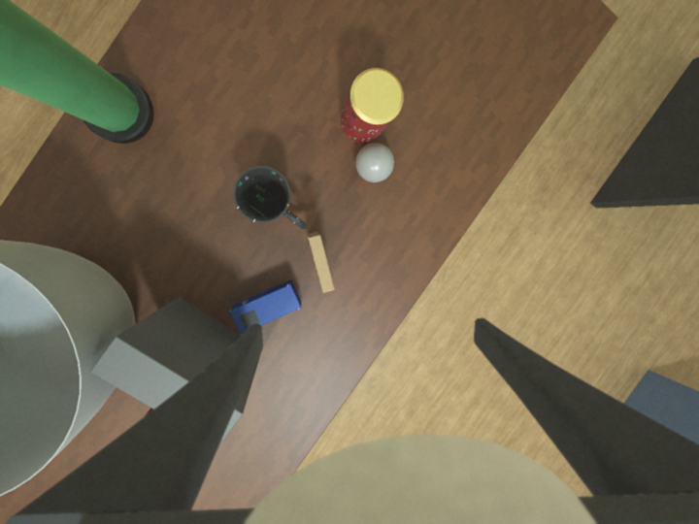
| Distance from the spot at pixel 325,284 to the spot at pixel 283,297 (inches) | 3.9 in |
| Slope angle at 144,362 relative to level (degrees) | 1° |
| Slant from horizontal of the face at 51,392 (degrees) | 66° |
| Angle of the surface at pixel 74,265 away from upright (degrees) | 7° |
